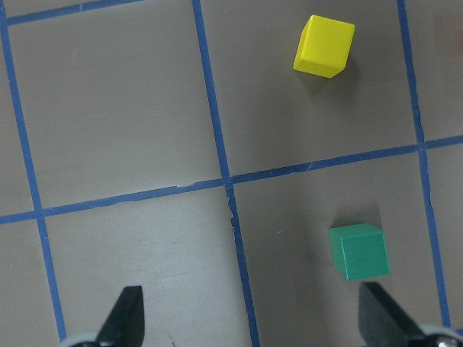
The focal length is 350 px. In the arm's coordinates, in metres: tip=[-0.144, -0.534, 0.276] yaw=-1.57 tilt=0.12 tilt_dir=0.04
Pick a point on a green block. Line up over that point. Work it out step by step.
Green block: at (358, 247)
Where the gripper would land: (234, 214)
Error right in the picture ≈ 0.134 m
Error up in the picture ≈ -0.032 m
Picture right, in the arm's axes = (cos(yaw), sin(yaw)) = (cos(-1.57), sin(-1.57)) = (0.001, -1.000)
Picture up, in the arm's axes = (-sin(yaw), cos(yaw)) = (1.000, 0.001)
Move = error right * picture right + error up * picture up = 0.134 * (0.001, -1.000) + (-0.032) * (1.000, 0.001) = (-0.032, -0.134) m
Goal = tip + move = (-0.144, -0.534) + (-0.032, -0.134) = (-0.176, -0.668) m
Distance to move = sqrt((-0.032)^2 + (-0.134)^2) = 0.138 m
Lined up before the move (within 0.02 m)? 0.138 >= 0.02, so no
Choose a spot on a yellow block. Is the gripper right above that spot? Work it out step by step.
Yellow block: at (326, 37)
Where the gripper would land: (234, 214)
Error right in the picture ≈ 0.101 m
Error up in the picture ≈ 0.194 m
Picture right, in the arm's axes = (cos(yaw), sin(yaw)) = (cos(-1.57), sin(-1.57)) = (0.001, -1.000)
Picture up, in the arm's axes = (-sin(yaw), cos(yaw)) = (1.000, 0.001)
Move = error right * picture right + error up * picture up = 0.101 * (0.001, -1.000) + 0.194 * (1.000, 0.001) = (0.194, -0.101) m
Goal = tip + move = (-0.144, -0.534) + (0.194, -0.101) = (0.050, -0.635) m
Distance to move = sqrt(0.194^2 + (-0.101)^2) = 0.219 m
Lined up (within 0.02 m)? 0.219 >= 0.02, so no
